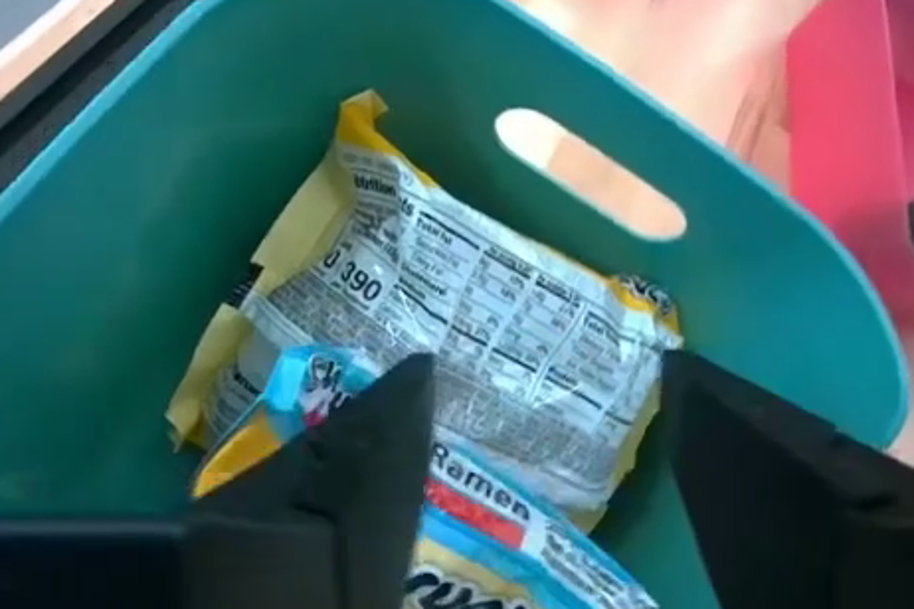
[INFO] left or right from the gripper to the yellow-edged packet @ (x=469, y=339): Left.
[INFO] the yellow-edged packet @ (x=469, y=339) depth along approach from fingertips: 52 millimeters.
